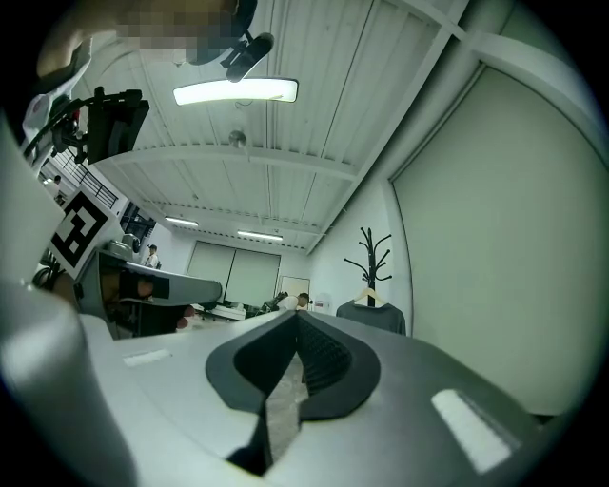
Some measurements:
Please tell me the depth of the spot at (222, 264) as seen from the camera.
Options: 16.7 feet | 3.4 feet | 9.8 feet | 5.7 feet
16.7 feet

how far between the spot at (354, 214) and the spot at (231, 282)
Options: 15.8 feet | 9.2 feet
15.8 feet

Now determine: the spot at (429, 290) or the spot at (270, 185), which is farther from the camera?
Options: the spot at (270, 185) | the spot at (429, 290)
the spot at (270, 185)

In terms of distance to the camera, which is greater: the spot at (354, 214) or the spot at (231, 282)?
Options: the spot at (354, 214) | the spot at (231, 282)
the spot at (231, 282)

